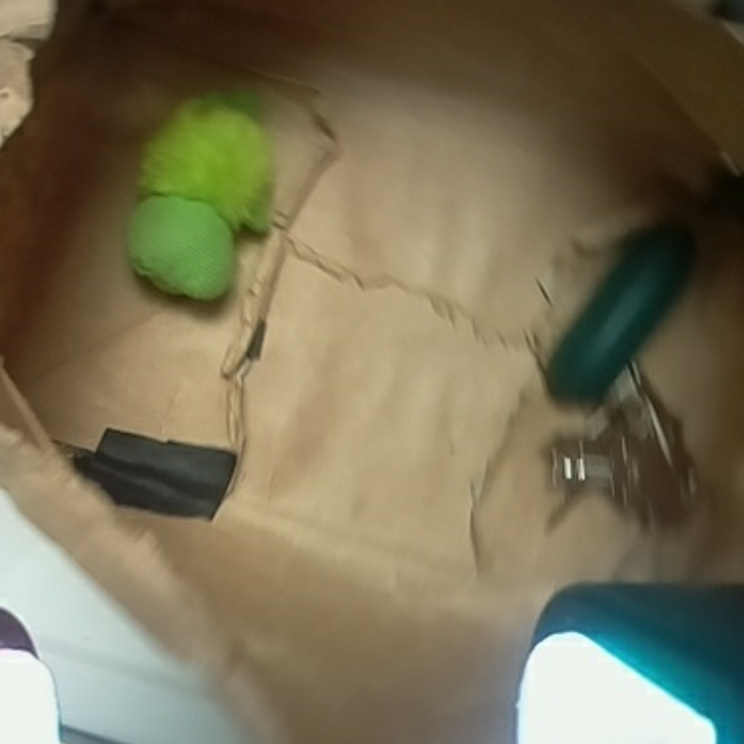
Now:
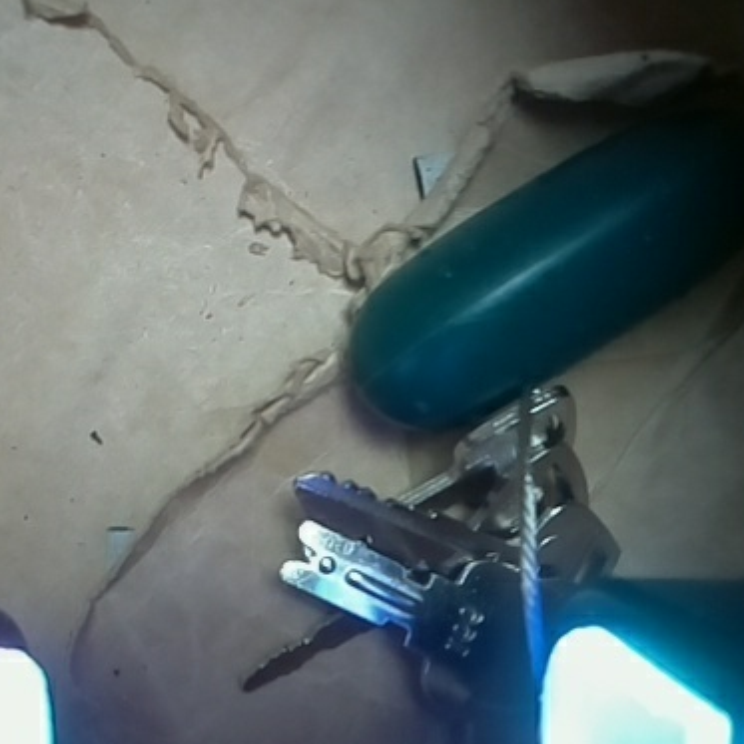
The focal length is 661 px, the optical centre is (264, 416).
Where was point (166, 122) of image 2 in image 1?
[432, 310]
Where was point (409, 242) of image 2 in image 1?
[547, 317]
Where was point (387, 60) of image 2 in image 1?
[513, 246]
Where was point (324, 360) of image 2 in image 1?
[531, 385]
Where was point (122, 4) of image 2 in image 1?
[397, 268]
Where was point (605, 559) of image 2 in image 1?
[679, 425]
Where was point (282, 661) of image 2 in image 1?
[558, 513]
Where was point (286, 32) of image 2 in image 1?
[467, 252]
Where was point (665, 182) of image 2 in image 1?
[652, 274]
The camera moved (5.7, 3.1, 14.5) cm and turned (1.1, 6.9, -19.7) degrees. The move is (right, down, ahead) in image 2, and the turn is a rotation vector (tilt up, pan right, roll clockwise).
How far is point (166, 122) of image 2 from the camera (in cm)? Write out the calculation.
Match in image 1: (432, 310)
Lens distortion: small
With the camera's turn undone = (432, 310) rotated by (-1.1, -6.9, 19.7) degrees = (373, 373)
Shift in y = 373 - 122 = 251 px
Pixels from centre = 373 - 416 = -43 px
Depth = (focal length * move down - pixels from centre * move ahead) / shift = (661 * 3.1 - (-43) * 14.5) / 251 = (2049.1 - (-623.5)) / 251 = 2672.6 / 251 = 10.6 cm
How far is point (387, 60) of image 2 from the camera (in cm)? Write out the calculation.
Match in image 1: (513, 246)
Lens distortion: too large to triangulate
Depth: about 10.7 cm
